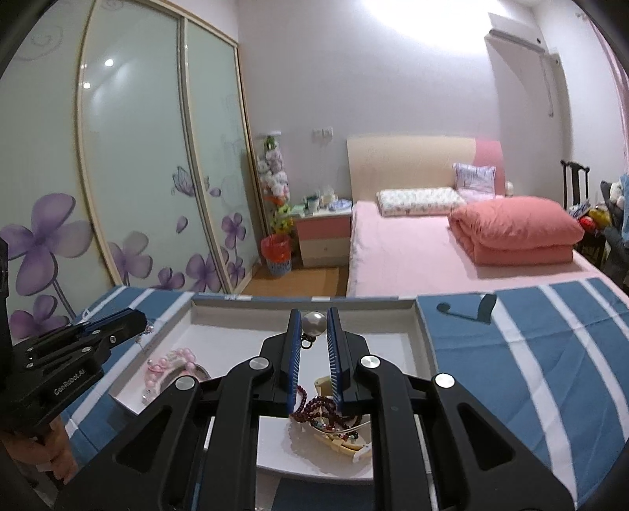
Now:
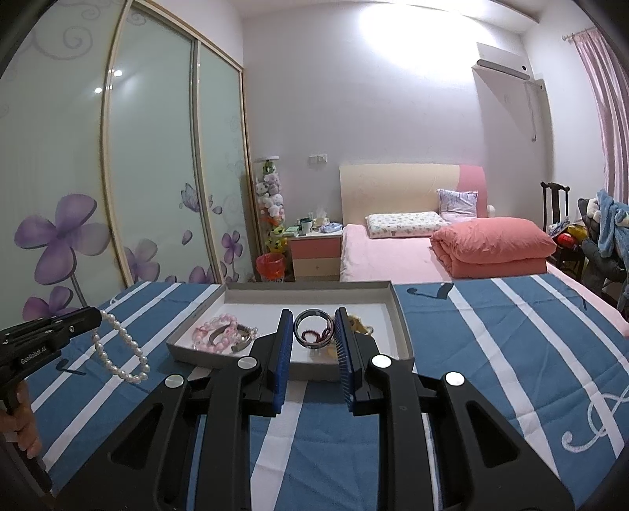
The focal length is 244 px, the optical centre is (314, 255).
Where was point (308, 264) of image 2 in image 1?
[316, 245]
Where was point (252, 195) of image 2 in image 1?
[254, 174]
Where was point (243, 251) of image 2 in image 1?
[246, 234]
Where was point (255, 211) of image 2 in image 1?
[258, 190]
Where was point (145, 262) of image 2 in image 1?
[135, 256]
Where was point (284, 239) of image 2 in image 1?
[290, 220]
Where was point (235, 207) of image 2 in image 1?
[235, 188]
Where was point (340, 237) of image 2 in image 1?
[350, 215]
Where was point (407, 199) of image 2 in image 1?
[421, 174]
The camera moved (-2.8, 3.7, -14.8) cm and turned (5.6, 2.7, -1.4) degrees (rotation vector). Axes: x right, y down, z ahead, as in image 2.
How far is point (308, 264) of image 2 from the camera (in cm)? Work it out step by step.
In image 1: (316, 245)
Lens distortion: small
With the camera's turn undone = (316, 245) rotated by (-5.6, -2.7, 1.4) degrees = (304, 269)
Parallax in y = 269 - 264 = 5 px, too small to triangulate
Depth ≈ 214.3 cm
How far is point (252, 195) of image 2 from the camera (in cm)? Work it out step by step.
In image 1: (254, 174)
Lens distortion: small
With the camera's turn undone = (254, 174) rotated by (-5.6, -2.7, 1.4) degrees = (245, 197)
Parallax in x = 245 - 252 = -7 px, too small to triangulate
Depth ≈ 230.6 cm
